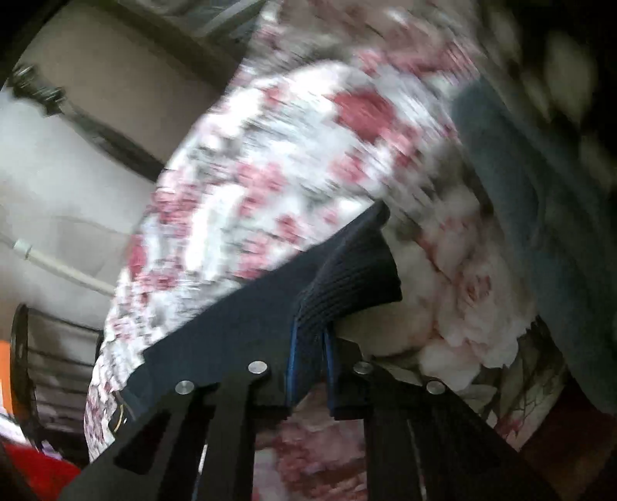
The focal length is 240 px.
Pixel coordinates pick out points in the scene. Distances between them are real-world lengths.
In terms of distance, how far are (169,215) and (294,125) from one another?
0.185m

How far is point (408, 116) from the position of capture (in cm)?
14.8

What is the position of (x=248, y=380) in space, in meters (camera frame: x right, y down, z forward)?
(-0.021, 0.040, 0.071)

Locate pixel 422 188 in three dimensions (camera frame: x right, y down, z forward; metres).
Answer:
(0.070, -0.046, 0.132)

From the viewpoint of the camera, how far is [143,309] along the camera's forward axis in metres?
0.255

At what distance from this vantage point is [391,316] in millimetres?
123

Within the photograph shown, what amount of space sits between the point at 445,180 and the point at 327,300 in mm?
105

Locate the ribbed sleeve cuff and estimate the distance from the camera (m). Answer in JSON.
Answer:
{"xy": [347, 281], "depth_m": 0.109}

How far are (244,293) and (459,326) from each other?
14.8cm

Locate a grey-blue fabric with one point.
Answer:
(520, 192)

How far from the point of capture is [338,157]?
169 mm

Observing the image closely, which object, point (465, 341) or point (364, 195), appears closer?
point (465, 341)

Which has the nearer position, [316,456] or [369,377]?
[369,377]

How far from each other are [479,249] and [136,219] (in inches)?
33.52

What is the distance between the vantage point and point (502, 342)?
85mm

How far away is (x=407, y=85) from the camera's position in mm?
150

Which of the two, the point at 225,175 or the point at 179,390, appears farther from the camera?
the point at 225,175

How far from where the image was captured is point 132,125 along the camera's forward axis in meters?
0.439

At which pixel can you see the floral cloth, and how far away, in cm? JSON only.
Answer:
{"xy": [269, 162], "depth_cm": 19.8}

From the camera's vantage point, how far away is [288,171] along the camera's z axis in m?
0.186
